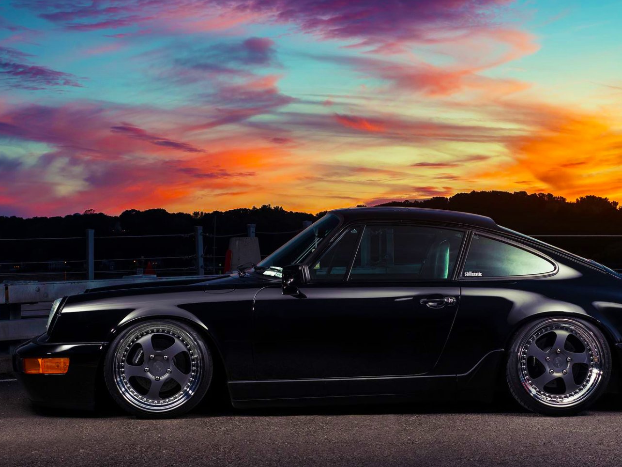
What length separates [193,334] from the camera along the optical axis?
234 inches

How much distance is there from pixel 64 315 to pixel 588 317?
11.2 ft

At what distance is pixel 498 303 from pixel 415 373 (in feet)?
2.34

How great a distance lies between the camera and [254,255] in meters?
14.4

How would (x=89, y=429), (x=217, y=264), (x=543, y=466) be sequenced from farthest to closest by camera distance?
(x=217, y=264), (x=89, y=429), (x=543, y=466)

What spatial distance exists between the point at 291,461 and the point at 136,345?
153cm

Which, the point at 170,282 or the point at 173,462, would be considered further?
the point at 170,282

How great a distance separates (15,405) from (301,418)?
2.15 metres

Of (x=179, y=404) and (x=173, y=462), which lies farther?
(x=179, y=404)

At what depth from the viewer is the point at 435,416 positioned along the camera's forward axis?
20.0ft

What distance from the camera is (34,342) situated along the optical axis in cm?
622

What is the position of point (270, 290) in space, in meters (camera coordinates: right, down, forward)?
(-0.26, 0.37, 6.01)

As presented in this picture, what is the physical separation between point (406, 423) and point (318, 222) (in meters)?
1.52

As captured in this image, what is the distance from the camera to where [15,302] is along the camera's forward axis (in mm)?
9264

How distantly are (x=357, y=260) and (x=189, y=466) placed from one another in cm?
188

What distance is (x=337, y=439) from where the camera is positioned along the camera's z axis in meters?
5.45

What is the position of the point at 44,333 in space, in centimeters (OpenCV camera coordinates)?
(-175, 66, 621)

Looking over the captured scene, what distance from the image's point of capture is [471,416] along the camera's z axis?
19.8 feet

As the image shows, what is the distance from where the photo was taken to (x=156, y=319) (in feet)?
19.6

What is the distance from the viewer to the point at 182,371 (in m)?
6.00

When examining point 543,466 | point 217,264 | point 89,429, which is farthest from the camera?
point 217,264

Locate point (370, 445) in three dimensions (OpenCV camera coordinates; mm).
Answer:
(336, 1206, 5272)

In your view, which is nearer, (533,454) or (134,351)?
(533,454)
